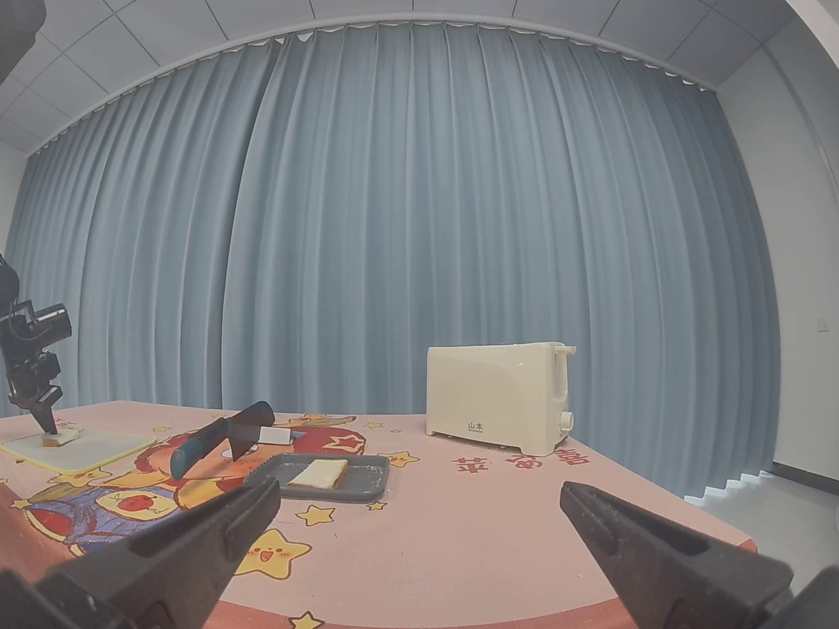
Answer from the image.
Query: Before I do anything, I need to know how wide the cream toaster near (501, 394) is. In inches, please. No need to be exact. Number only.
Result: 6
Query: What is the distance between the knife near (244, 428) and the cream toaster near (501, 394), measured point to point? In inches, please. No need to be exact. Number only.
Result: 15
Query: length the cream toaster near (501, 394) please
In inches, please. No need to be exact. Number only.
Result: 9
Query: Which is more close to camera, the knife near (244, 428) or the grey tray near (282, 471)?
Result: grey tray
